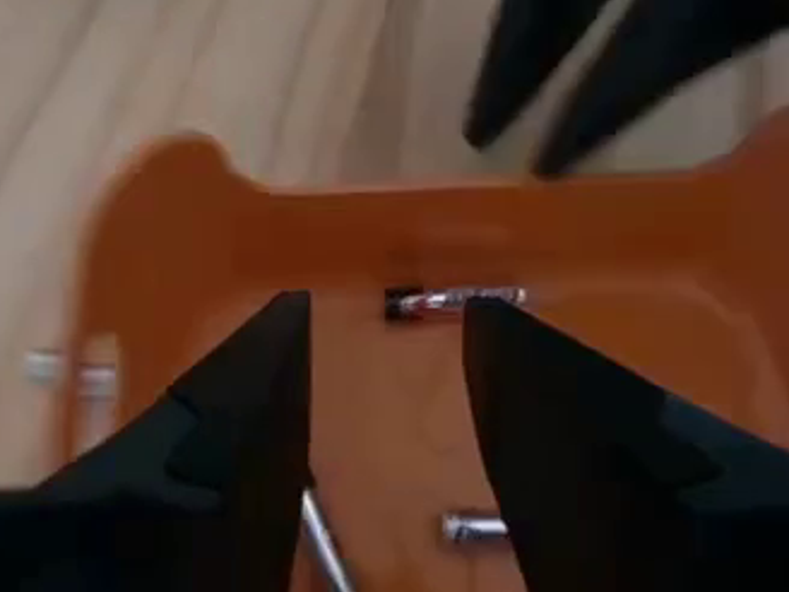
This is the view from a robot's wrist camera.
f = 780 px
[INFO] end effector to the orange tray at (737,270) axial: 13 centimeters
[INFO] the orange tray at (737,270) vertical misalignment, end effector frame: down by 5 centimeters
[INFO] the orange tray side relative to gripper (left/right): right
